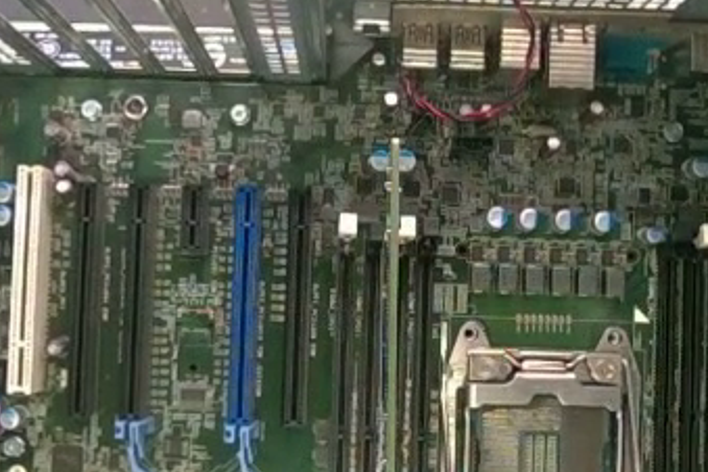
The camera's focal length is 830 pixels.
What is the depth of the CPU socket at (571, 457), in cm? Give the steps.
True size ≈ 7.4 cm
Edge pixels: (448, 454), (640, 460)
Size in the image = √((640 − 448)² + (460 − 454)²) = 192 px
Distance = focal length × true size ÷ size in the image = 830 × 7.4 ÷ 192 = 32.0 cm
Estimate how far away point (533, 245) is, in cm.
32.2
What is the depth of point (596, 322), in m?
0.321
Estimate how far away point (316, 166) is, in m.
0.323
